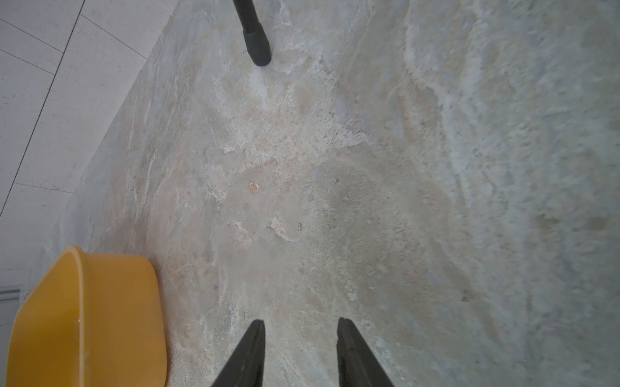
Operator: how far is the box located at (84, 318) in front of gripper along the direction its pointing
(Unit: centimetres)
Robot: Around 4.7 cm
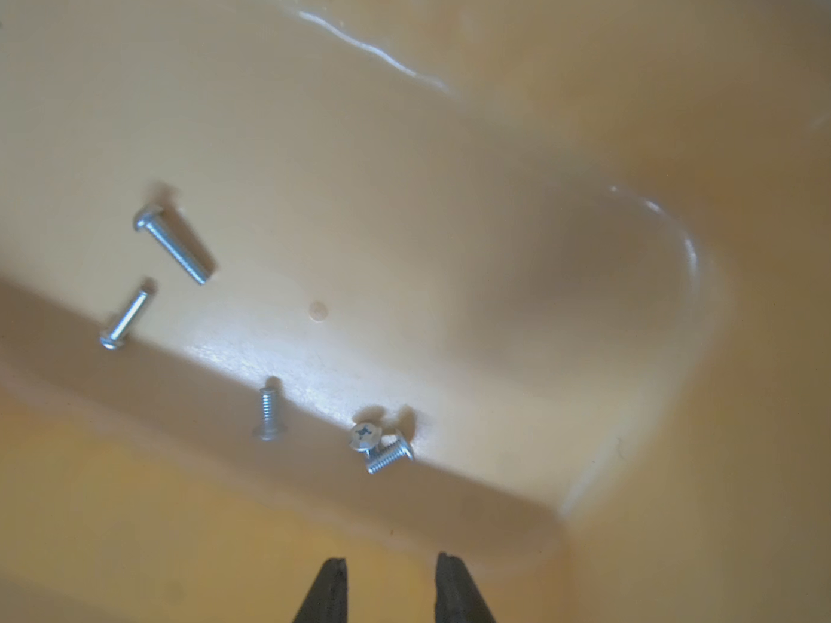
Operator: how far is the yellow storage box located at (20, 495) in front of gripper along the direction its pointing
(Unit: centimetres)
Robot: Around 2.8 cm
